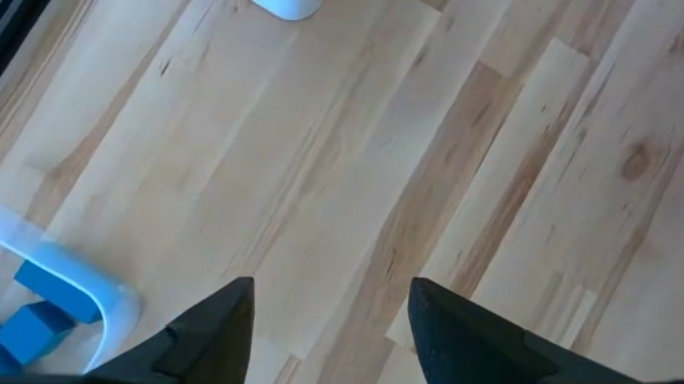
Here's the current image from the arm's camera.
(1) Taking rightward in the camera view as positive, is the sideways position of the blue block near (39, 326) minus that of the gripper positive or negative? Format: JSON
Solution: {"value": "negative"}
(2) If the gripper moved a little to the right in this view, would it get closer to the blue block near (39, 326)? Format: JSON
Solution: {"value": "no"}
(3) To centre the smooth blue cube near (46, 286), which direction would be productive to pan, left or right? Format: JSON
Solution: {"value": "left"}
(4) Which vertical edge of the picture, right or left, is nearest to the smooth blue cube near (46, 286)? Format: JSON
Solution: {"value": "left"}
